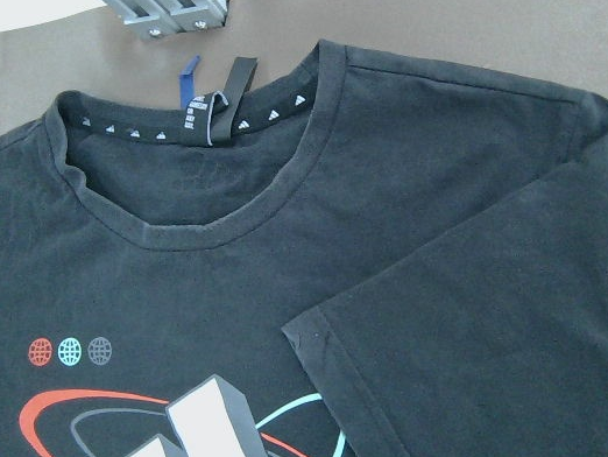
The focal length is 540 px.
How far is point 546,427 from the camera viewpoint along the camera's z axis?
0.26 meters

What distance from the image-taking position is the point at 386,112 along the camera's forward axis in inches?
12.06

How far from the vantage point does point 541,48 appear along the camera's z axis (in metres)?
0.29

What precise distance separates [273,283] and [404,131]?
0.379 ft

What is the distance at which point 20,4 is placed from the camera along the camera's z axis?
0.56 meters

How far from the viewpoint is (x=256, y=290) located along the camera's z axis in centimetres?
31.7

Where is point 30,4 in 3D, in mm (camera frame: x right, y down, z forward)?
(-277, -228, 551)

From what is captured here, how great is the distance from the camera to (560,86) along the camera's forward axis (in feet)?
0.92

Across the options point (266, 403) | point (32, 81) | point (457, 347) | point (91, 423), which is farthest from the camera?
point (32, 81)

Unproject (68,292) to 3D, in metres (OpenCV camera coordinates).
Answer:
(-0.155, 0.042, 0.354)

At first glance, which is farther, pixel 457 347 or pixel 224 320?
pixel 224 320

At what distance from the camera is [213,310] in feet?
1.06

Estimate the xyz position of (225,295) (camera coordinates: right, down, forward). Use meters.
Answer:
(-0.047, 0.040, 0.322)

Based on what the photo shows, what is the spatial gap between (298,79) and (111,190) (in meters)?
0.14

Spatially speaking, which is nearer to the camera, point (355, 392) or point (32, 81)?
point (355, 392)

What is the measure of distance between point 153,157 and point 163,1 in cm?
9.5

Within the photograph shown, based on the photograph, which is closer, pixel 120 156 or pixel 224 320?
pixel 224 320

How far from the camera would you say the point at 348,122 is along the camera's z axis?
31.2 cm

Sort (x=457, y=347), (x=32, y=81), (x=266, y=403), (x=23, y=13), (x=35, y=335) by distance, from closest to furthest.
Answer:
1. (x=457, y=347)
2. (x=266, y=403)
3. (x=35, y=335)
4. (x=32, y=81)
5. (x=23, y=13)

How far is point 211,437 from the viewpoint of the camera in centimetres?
31.1

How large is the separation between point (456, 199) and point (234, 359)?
0.510 feet

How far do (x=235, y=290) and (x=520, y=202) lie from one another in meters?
0.17

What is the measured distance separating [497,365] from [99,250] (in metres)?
0.25
